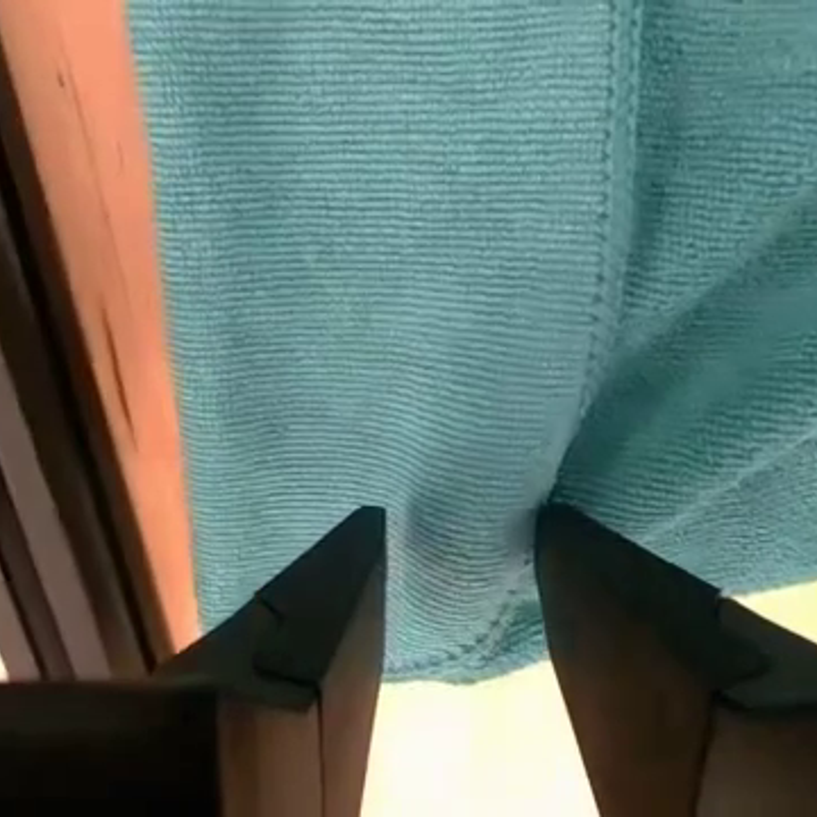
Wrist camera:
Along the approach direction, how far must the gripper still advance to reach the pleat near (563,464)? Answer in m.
Along the gripper's pointing direction, the pleat near (563,464) lies ahead of the fingertips by 0.006 m.
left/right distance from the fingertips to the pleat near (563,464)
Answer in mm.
The side-to-side move that centers the gripper on the pleat near (563,464) is 14 mm right.
